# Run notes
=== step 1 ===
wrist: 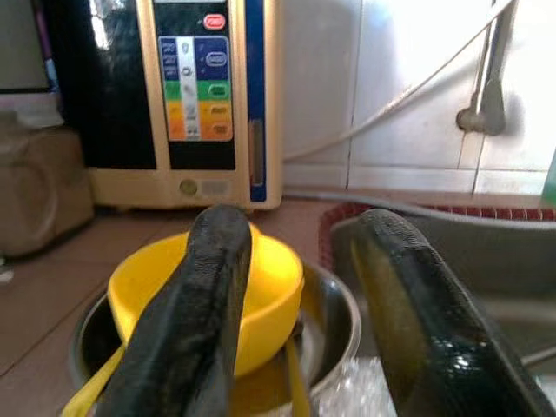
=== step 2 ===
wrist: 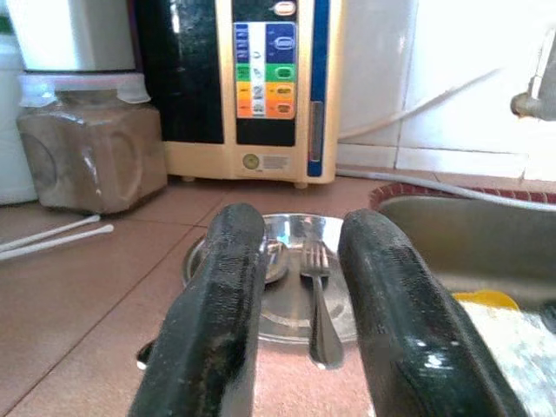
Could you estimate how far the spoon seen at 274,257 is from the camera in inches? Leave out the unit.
11.2
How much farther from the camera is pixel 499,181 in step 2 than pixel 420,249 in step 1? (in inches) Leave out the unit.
17.7
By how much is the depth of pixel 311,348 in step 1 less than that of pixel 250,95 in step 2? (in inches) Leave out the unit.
7.2
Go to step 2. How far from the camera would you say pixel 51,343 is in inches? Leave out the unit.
8.5
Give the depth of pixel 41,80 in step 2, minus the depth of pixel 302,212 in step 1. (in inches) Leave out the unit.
-4.6
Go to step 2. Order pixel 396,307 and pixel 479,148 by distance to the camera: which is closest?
pixel 396,307
